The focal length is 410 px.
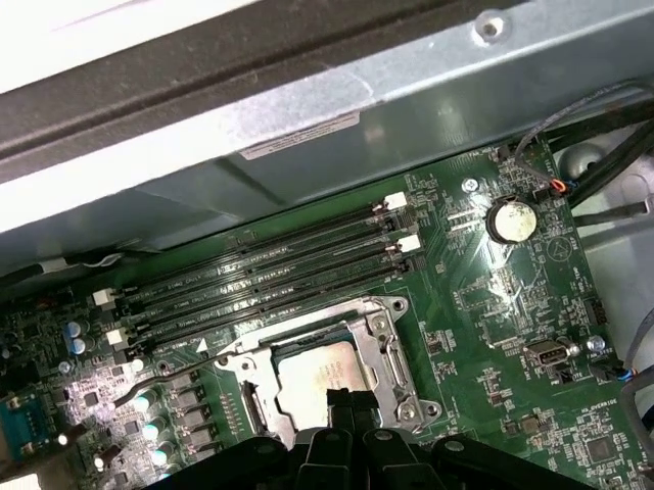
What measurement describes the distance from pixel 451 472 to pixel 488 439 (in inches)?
4.91

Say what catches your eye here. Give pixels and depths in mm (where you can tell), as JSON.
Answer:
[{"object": "cpu cover", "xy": [386, 346], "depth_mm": 199}, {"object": "thin wire locking lever", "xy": [150, 382]}]

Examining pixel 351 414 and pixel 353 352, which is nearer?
pixel 351 414

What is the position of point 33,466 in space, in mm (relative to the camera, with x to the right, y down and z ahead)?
(-141, 104, 192)

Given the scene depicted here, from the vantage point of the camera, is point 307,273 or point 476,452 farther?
point 307,273

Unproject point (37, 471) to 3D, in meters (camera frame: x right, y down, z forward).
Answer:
(-0.135, 0.103, 0.186)

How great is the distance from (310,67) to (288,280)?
15.5cm

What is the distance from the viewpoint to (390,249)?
0.20 metres

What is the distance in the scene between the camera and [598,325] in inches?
7.73

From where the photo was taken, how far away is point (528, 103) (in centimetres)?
14.5

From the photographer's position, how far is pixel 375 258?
202 millimetres

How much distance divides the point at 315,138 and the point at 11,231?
0.07 metres

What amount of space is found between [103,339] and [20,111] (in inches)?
7.26

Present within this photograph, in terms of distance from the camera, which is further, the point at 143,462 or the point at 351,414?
the point at 143,462

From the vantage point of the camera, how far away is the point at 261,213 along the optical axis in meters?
0.20

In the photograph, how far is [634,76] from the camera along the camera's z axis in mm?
156

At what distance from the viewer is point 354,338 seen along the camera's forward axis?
20.0 cm

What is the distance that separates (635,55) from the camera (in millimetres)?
125
